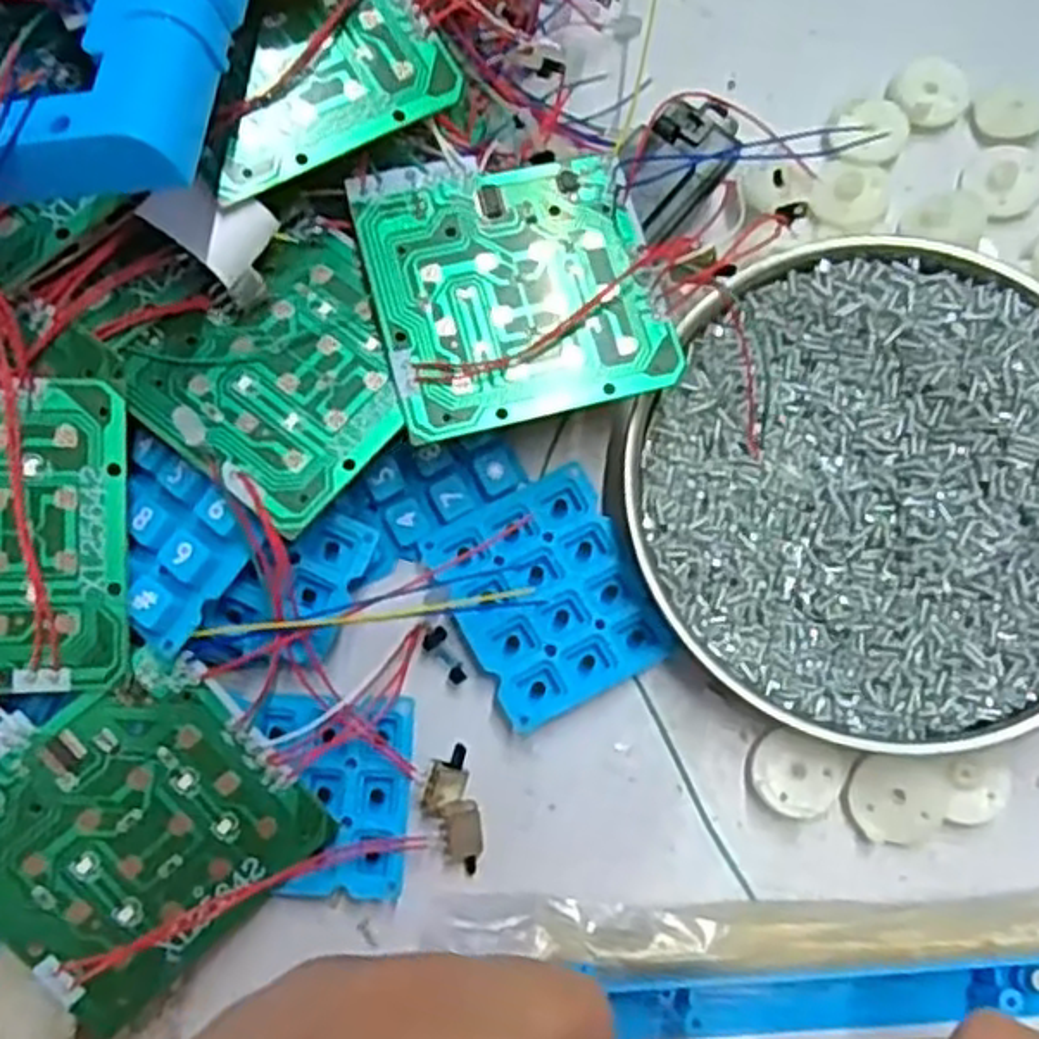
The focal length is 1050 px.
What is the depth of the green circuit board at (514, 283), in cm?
27.0
